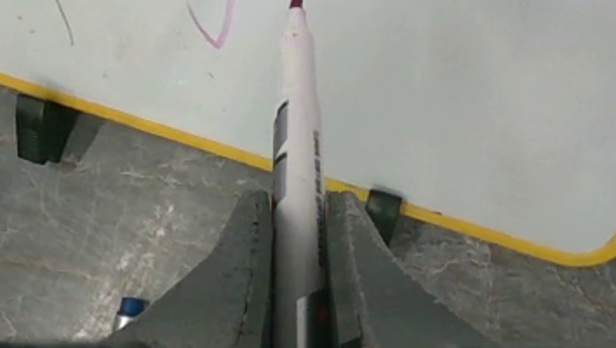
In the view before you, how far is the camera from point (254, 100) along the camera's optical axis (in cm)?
30.0

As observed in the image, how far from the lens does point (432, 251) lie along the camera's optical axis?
1.054ft

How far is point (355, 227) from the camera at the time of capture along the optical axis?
0.121 m

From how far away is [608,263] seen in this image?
31.6 centimetres

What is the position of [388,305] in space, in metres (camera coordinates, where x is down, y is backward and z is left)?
(0.016, -0.091, -0.010)

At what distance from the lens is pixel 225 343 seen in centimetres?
7.9

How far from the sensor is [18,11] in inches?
11.84

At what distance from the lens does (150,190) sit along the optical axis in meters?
0.337

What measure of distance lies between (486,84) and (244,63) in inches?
3.64

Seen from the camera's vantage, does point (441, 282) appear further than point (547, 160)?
Yes

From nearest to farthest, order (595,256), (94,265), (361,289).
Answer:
(361,289)
(595,256)
(94,265)

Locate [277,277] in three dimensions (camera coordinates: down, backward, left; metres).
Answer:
(0.016, -0.116, 0.005)

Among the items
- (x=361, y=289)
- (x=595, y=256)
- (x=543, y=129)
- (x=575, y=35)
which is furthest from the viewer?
(x=595, y=256)

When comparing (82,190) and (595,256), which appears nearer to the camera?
(595,256)

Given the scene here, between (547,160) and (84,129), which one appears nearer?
(547,160)

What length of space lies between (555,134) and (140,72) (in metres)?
0.165

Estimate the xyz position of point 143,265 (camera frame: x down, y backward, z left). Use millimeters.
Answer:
(39, -331, 72)

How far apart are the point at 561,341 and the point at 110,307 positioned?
7.50 inches

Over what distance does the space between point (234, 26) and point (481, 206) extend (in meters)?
0.123

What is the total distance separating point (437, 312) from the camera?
8.9 centimetres

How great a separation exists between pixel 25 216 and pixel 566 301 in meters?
0.238

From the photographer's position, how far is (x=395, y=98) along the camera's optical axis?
285 mm

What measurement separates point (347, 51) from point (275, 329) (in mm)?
184
